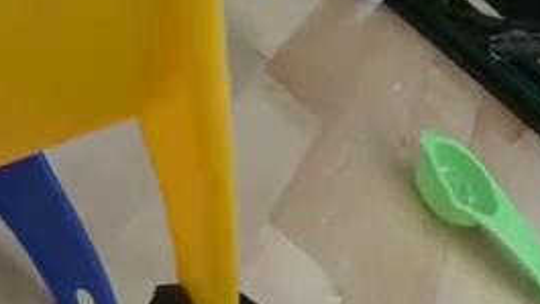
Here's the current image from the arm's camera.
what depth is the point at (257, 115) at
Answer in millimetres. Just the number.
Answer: 360
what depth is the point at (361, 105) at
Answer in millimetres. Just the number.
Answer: 436
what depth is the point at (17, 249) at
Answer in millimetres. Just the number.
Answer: 215
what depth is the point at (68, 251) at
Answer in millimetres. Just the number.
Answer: 196
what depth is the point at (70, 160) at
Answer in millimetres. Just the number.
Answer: 257
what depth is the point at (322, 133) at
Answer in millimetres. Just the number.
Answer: 386
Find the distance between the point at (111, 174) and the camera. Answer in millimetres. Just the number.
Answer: 266
